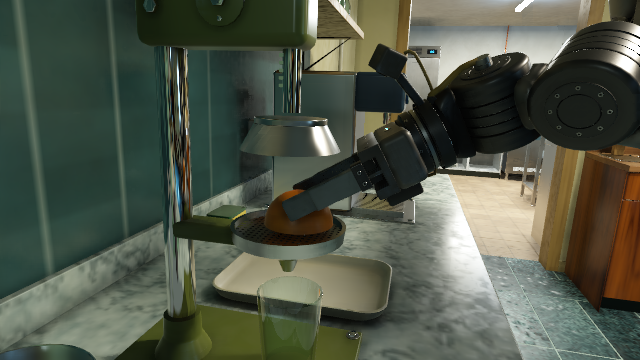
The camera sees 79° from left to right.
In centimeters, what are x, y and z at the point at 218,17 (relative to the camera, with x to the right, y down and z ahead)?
(-9.1, -14.6, 35.0)

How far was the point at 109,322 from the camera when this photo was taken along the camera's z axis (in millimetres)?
543

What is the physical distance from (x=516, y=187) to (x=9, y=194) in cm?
614.9

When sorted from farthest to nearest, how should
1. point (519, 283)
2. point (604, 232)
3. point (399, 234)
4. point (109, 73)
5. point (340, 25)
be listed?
1. point (519, 283)
2. point (604, 232)
3. point (340, 25)
4. point (399, 234)
5. point (109, 73)

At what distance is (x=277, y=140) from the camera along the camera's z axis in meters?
0.35

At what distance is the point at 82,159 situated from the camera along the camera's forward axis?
1.910 feet

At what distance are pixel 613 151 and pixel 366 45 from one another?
178.5cm

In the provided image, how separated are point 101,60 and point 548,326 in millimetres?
2472

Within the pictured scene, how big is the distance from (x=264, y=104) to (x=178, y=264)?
2.933ft

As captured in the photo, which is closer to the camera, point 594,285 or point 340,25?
point 340,25

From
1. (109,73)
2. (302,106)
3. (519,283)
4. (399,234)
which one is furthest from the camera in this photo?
(519,283)

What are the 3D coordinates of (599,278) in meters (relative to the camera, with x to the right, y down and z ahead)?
(1.691, 0.596, 2.368)

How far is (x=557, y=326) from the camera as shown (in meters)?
2.19

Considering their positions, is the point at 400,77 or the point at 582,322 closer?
the point at 400,77

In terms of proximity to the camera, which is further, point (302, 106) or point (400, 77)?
point (302, 106)

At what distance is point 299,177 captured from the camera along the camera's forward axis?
1.08 metres

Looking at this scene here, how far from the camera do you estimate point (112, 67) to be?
0.62 meters

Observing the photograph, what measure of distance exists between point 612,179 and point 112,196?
104.80 inches

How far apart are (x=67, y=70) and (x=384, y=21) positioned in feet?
8.68

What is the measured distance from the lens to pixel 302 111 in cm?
103.7

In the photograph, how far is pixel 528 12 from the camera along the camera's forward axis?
5.36 metres

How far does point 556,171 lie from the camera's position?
286.7 cm

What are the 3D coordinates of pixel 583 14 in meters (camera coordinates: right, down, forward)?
(1.768, -1.110, 2.625)
